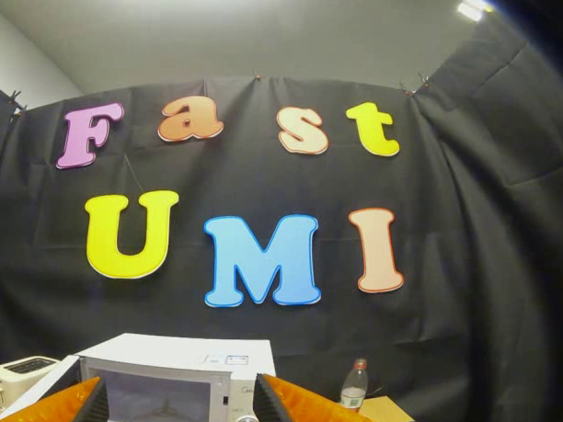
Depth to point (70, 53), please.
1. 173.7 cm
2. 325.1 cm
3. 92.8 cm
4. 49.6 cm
1

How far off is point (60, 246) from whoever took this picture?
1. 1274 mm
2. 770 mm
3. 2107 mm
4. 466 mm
2

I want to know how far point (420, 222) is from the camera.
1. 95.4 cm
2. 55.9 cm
1

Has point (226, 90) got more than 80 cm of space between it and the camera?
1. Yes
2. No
1

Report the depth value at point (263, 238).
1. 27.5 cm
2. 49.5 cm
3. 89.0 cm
3

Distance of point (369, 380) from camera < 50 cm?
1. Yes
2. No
2

